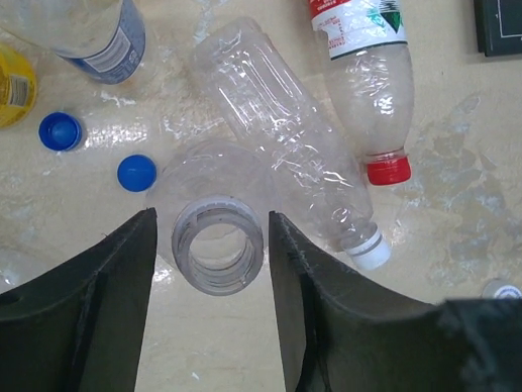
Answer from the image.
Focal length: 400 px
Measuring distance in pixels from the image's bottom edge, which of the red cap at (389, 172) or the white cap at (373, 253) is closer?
The white cap.
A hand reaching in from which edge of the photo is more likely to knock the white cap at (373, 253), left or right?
Right.
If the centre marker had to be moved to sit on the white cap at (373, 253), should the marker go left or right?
Right.
